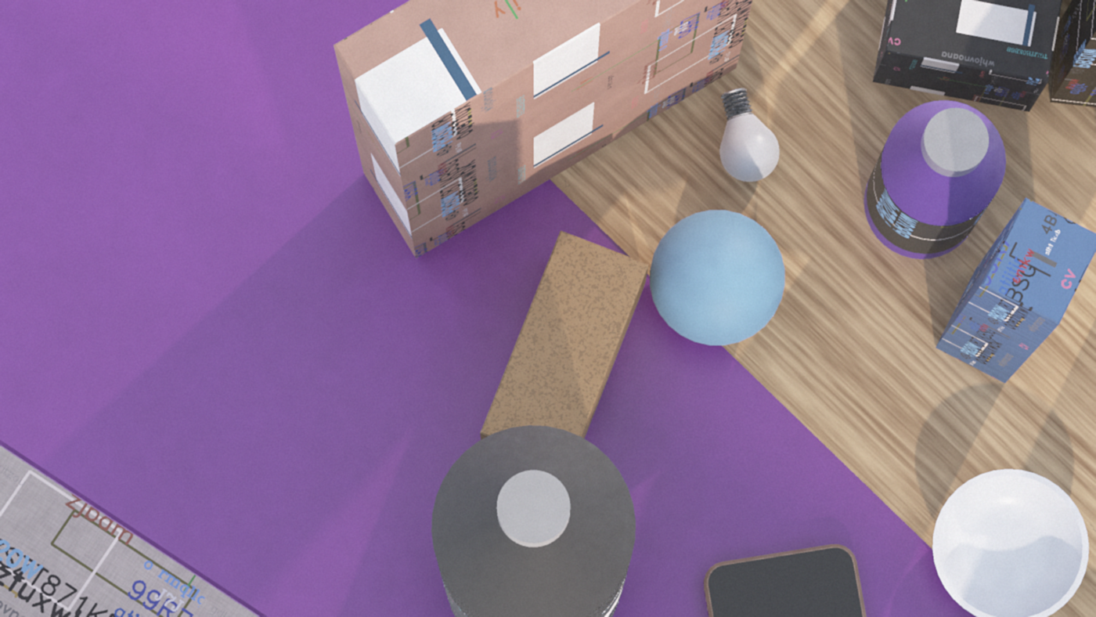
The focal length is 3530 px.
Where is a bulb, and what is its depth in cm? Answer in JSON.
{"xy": [746, 140], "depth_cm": 175.2}
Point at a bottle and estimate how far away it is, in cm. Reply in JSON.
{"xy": [934, 179], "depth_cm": 164.9}
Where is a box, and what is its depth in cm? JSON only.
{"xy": [1018, 291], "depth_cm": 158.2}
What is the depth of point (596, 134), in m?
1.737
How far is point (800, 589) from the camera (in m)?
1.737
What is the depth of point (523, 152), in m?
1.676
